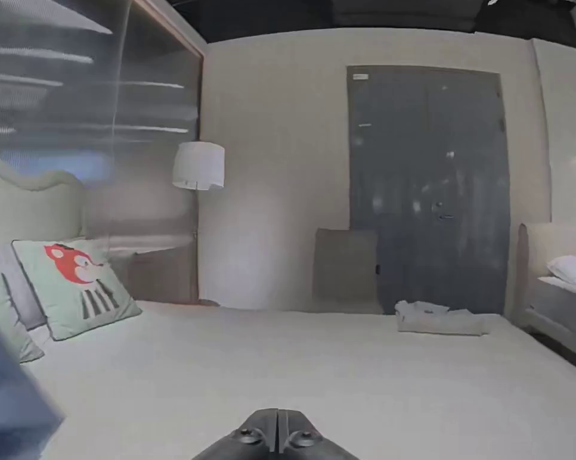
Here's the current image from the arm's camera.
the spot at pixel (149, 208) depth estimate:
234 cm.
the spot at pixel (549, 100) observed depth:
245 cm.
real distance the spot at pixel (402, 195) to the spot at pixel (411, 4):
171 cm.
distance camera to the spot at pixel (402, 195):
276 cm.
